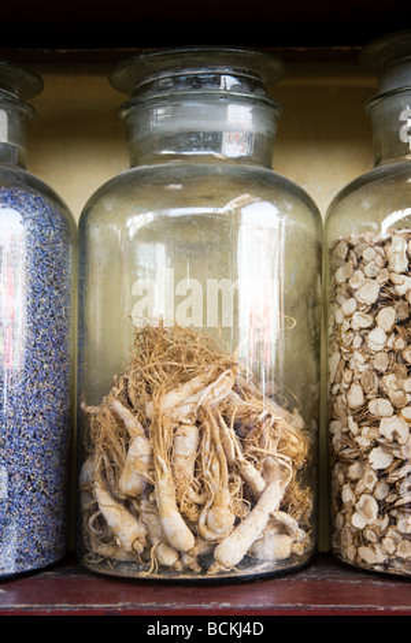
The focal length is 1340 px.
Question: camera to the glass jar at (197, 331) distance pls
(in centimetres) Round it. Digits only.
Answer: 94

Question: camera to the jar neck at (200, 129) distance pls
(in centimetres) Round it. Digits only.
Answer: 98

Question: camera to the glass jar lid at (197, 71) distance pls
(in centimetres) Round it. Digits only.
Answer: 97

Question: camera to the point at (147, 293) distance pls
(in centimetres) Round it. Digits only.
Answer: 95

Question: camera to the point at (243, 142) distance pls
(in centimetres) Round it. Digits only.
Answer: 99

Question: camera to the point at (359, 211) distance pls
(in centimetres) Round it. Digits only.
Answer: 99

